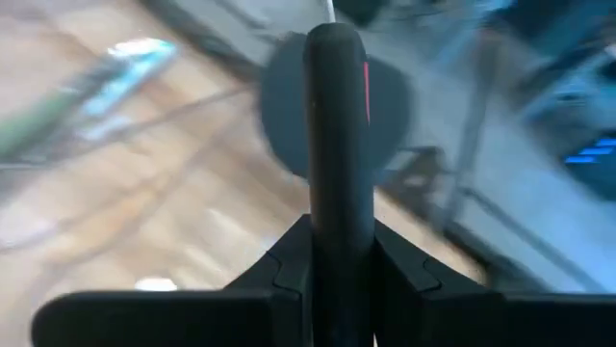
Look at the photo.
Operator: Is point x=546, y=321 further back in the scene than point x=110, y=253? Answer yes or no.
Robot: No
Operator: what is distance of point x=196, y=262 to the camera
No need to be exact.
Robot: It's about 234 mm away.
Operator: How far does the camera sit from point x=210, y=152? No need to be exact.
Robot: Point x=210, y=152 sits about 291 mm away.
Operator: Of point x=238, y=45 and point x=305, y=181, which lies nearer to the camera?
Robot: Point x=305, y=181, I think.
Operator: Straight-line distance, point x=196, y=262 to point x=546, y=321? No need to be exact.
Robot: Looks like 233 mm.
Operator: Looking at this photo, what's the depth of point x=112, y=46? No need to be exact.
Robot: Somewhere near 312 mm.
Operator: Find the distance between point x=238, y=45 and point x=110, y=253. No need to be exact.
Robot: That's roughly 263 mm.
